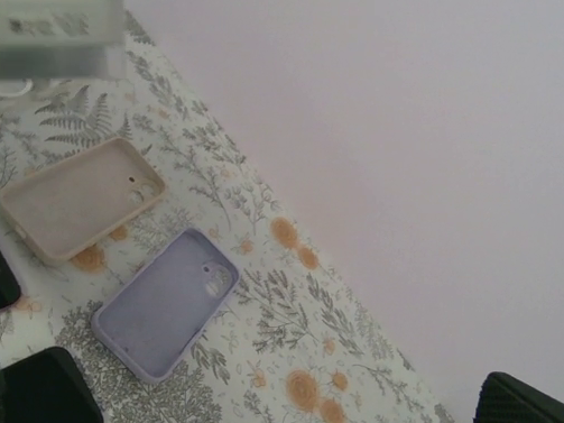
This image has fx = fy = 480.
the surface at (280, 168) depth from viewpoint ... 57.5 cm
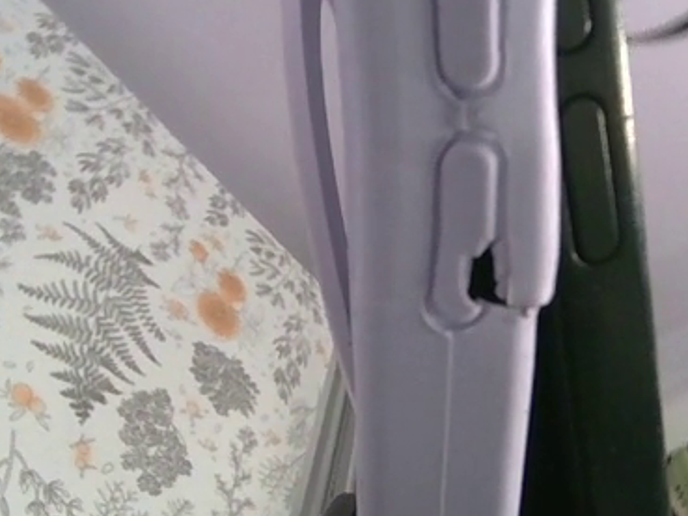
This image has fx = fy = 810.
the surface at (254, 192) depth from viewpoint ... 76.9 cm
